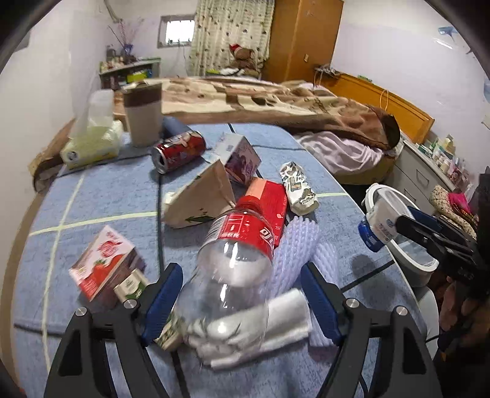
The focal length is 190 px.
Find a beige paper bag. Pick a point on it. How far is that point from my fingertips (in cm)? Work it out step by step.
Where the fingertips would meet: pixel (242, 264), depth ≈ 13.1 cm
Beige paper bag: pixel (208, 195), depth ≈ 22.3 cm
Ahead = object depth - fingertip depth = 22.3 - 13.1 = 9.2 cm
Right of the fingertips ≈ -4.2 cm
Down from the fingertips ≈ -5.8 cm
Straight-line distance = √(ahead² + right² + down²) = √(9.2² + (-4.2)² + (-5.8)²) = 11.7 cm
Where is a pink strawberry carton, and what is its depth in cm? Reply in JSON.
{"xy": [109, 259], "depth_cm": 14.2}
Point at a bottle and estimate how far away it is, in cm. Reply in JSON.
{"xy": [222, 308], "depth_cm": 12.4}
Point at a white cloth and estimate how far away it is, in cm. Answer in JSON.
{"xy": [341, 155], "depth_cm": 66.6}
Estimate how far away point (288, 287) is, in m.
0.163
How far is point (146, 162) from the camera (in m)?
0.303
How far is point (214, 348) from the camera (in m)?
0.117
